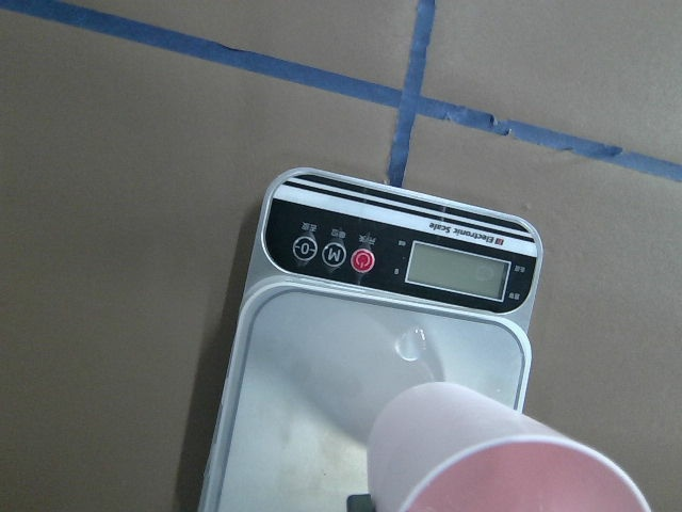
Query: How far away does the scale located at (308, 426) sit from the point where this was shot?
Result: 24 centimeters
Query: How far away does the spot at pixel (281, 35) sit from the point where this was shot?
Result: 25 centimeters
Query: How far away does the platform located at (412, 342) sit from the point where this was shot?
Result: 24 centimeters
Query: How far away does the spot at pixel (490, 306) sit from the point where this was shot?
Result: 26 centimeters
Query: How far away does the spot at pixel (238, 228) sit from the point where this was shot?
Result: 25 centimeters
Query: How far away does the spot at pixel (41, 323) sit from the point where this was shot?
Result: 24 centimeters
